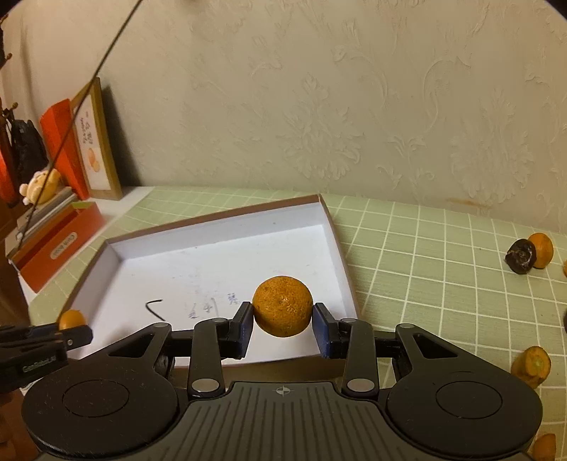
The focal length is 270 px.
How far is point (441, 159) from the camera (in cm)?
31.1
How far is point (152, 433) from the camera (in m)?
0.038
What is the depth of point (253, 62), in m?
0.342
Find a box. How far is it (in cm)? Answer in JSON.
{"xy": [203, 265], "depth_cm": 32.8}
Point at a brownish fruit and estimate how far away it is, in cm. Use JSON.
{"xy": [282, 301], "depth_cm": 13.1}
